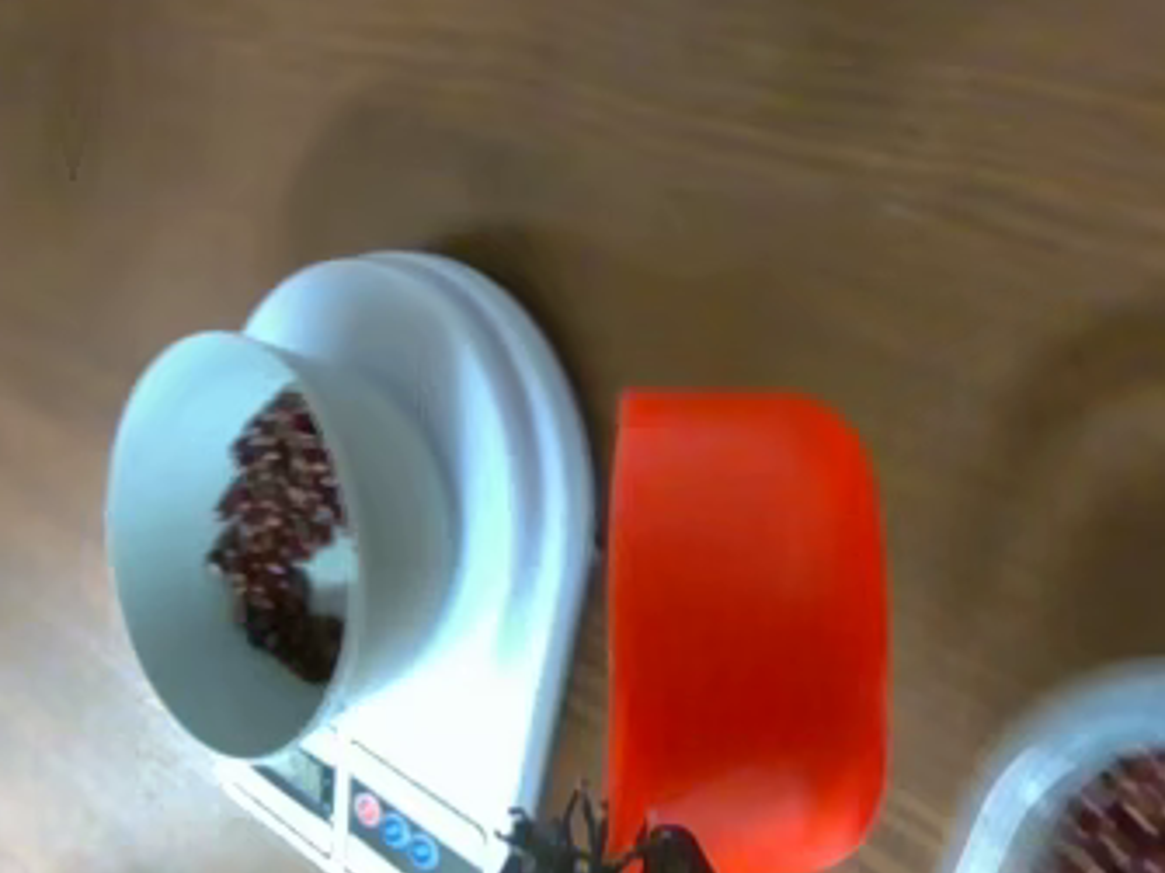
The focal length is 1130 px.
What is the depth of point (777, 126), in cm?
29.8
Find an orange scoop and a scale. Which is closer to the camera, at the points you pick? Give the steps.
Orange scoop: at (749, 519), depth ≈ 12.0 cm
Scale: at (394, 787), depth ≈ 37.4 cm
Comparison: 12.0 < 37.4
Closer: orange scoop
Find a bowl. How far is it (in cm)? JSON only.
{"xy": [238, 697], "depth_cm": 34.3}
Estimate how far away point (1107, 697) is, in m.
0.186
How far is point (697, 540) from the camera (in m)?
0.119
